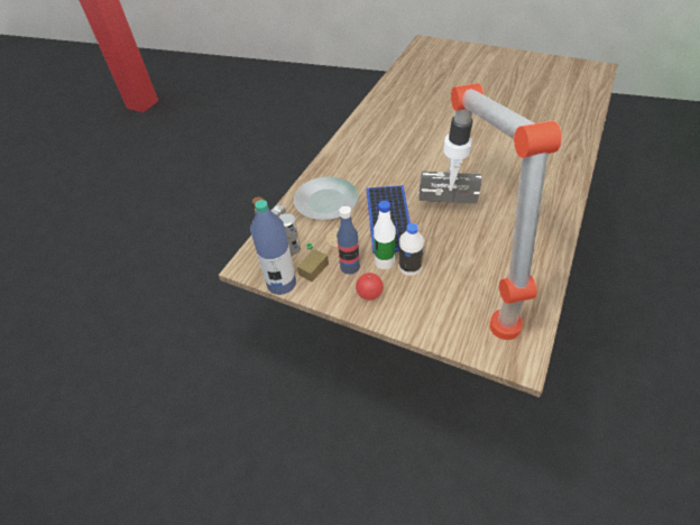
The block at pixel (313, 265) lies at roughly 141 cm from the camera.
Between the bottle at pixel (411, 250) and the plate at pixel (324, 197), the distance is 45 cm.
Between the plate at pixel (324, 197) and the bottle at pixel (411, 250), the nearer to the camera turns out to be the bottle.
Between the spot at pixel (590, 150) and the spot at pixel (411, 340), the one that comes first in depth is the spot at pixel (411, 340).
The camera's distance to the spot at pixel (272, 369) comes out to 204 cm.
